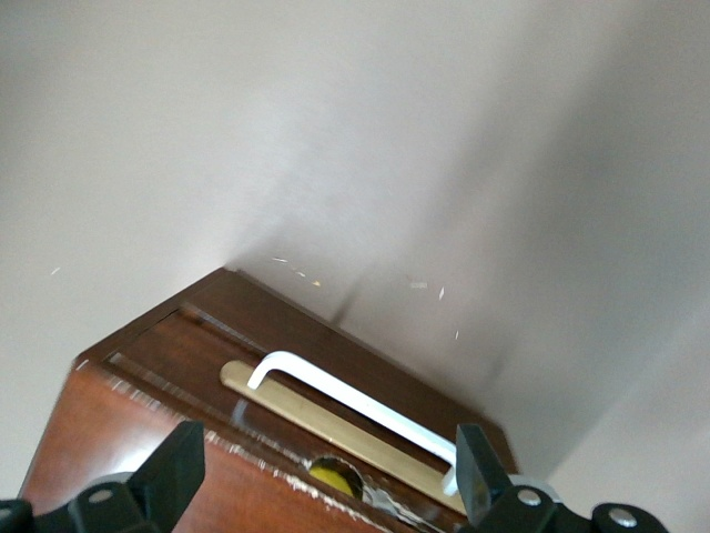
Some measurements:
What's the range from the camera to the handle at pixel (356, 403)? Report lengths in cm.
28.4 cm
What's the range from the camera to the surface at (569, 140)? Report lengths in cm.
38.0 cm
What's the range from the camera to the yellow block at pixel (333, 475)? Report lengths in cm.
26.1 cm
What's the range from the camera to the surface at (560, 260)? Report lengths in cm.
40.8 cm
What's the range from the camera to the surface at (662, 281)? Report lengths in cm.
40.4 cm
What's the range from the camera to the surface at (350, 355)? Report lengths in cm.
41.0 cm
